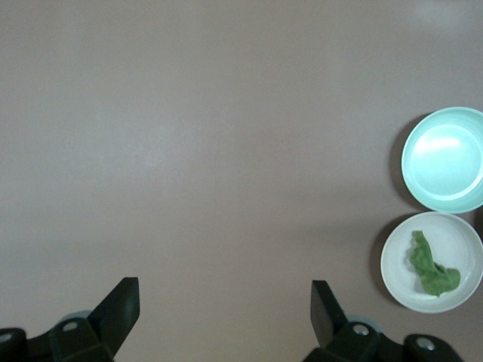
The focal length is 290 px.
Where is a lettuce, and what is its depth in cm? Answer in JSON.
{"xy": [432, 271], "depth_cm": 55.9}
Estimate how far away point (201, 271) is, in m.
0.59
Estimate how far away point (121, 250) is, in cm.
58.9
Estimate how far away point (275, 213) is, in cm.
57.9
